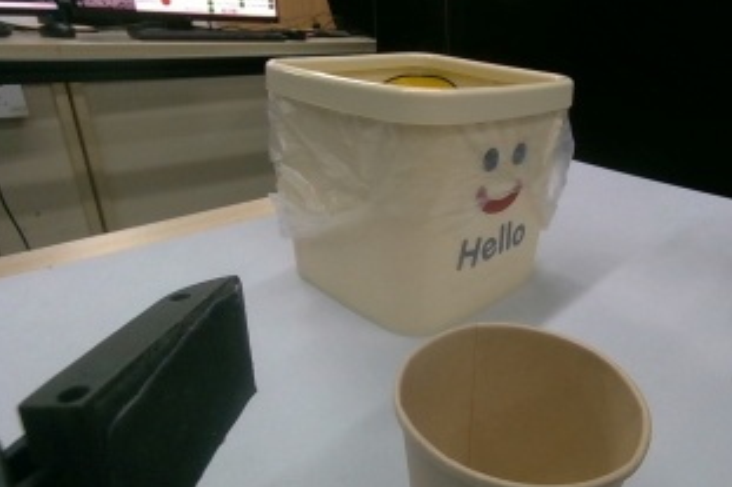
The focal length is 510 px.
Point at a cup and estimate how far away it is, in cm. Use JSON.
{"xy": [523, 412], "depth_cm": 19.1}
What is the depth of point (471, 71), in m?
0.391
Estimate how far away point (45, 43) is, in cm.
116.5
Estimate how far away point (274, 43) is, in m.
1.550
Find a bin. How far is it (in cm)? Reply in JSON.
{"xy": [422, 142], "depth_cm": 25.3}
